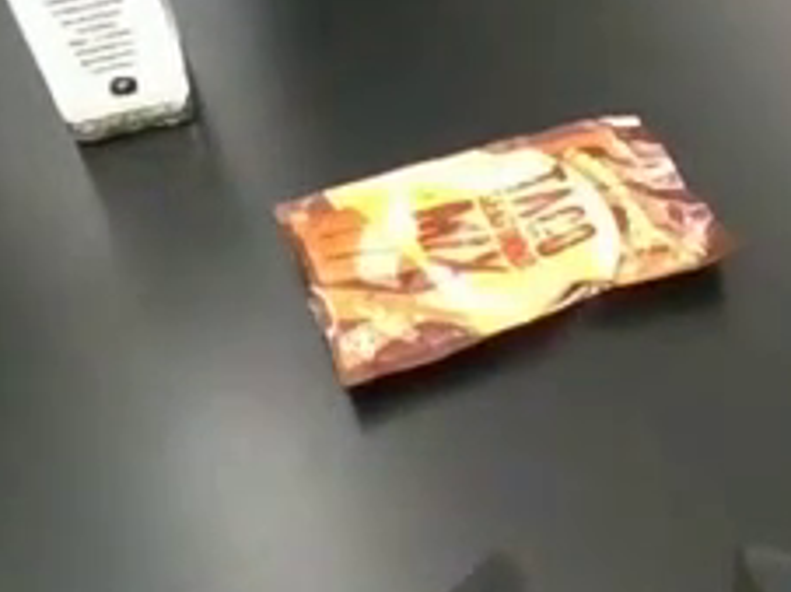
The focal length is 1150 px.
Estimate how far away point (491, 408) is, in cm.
31.9
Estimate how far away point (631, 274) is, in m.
0.331
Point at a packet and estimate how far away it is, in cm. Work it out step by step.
Pixel: (453, 246)
Edges: (313, 298), (681, 175)
Span in pixels = sqrt((681 - 313)^2 + (298 - 175)^2) = 388 px
Real span: about 12.0 cm
Distance from the camera = focal length * real span / span in pixels = 1150 * 12.0 / 388 = 35.6 cm
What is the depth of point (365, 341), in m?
0.315
